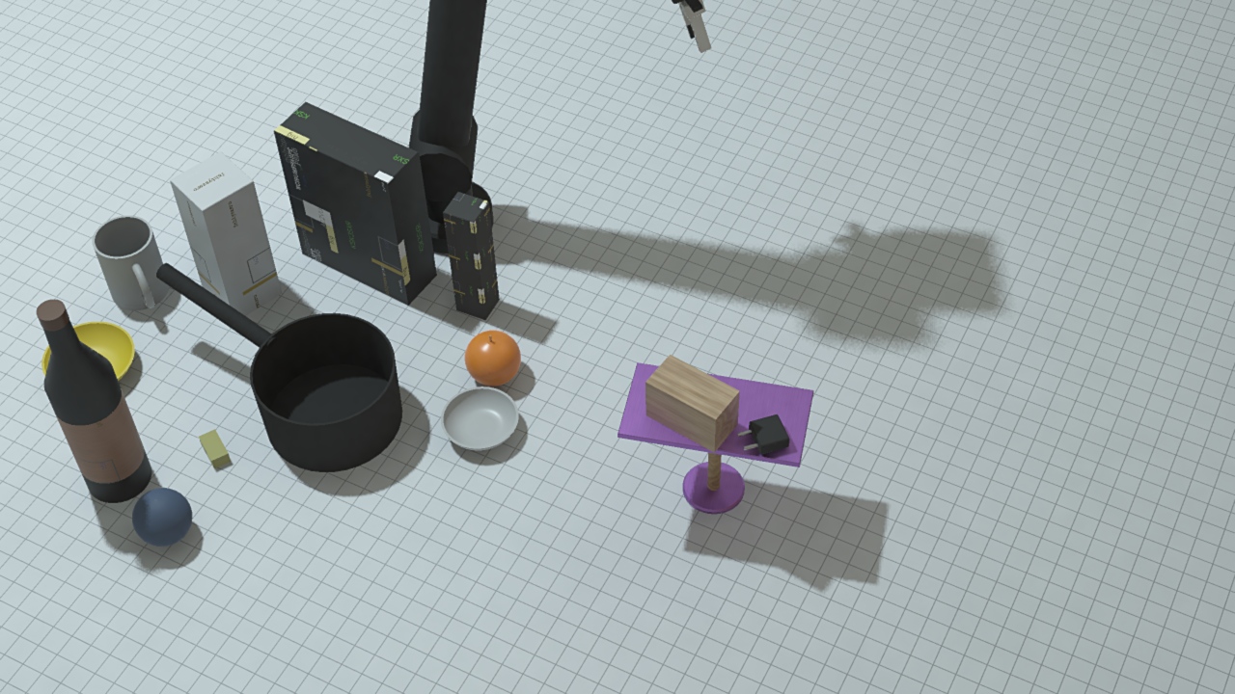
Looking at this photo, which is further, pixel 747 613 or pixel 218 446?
pixel 218 446

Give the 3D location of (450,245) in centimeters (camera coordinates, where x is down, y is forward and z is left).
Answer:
(-12.4, 210.9, 20.4)

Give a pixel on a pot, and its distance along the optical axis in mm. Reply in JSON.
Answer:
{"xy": [315, 382], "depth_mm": 2129}

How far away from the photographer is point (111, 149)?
94.78 inches

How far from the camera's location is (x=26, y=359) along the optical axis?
216.7 cm

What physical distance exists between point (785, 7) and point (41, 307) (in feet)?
4.045

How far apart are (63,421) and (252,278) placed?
346 millimetres

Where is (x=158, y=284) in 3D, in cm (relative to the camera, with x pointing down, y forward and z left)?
(-7.9, 220.7, 58.4)

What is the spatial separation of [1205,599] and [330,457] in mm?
1002

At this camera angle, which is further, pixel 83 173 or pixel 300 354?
pixel 83 173

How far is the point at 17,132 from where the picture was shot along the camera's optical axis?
2.434 m

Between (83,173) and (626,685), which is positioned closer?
(626,685)

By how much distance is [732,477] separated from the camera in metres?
2.020

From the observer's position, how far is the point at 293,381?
213.1 centimetres

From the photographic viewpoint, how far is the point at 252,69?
250.9 centimetres

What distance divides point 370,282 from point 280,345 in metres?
0.188

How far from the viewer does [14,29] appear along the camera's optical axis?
101.51 inches

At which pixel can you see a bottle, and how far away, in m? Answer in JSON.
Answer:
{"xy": [92, 412], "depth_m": 1.896}

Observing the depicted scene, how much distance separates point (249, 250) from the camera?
2.139m
